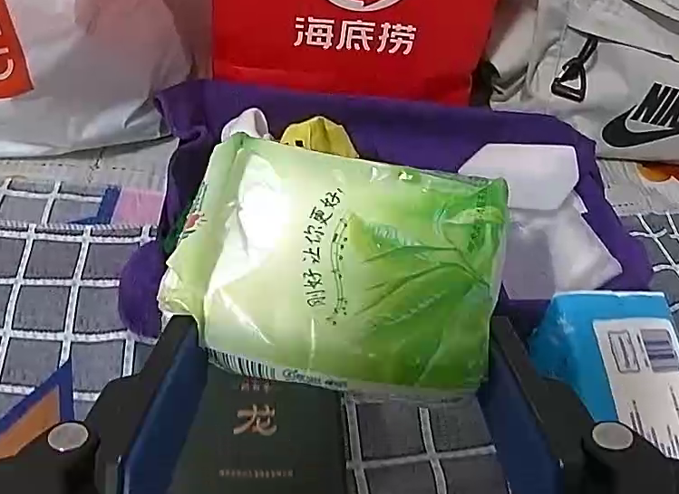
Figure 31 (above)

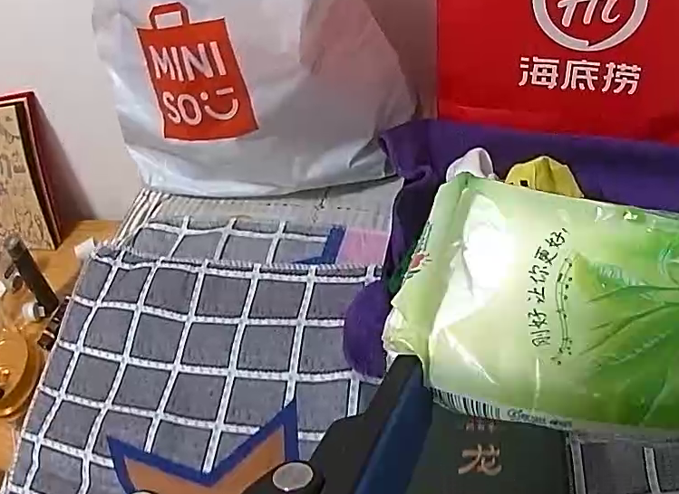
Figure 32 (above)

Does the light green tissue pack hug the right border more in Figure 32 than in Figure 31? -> yes
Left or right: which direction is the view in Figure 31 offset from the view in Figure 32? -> right
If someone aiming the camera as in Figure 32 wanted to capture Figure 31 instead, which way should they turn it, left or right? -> right
